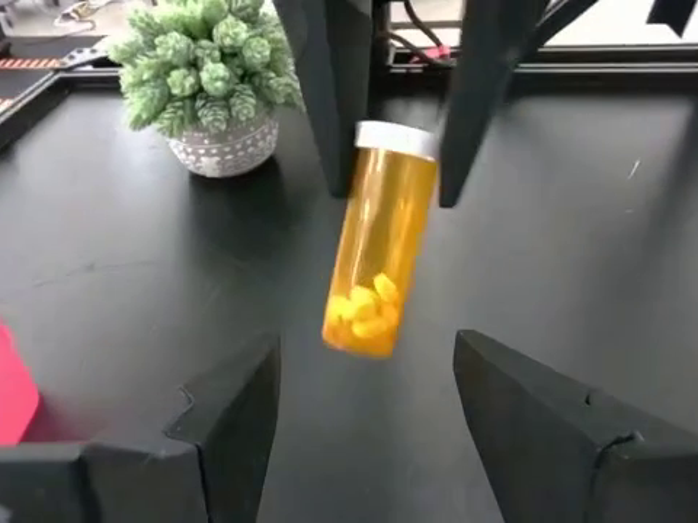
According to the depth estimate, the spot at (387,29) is 492 millimetres from the camera.
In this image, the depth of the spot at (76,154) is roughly 472 millimetres.
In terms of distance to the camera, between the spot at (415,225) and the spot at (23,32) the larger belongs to the spot at (23,32).
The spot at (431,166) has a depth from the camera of 105 millimetres.
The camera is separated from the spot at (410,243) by 111 millimetres.
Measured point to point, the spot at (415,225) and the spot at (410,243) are 4 millimetres apart.
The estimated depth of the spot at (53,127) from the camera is 517 millimetres.
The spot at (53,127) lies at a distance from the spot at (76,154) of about 82 millimetres.
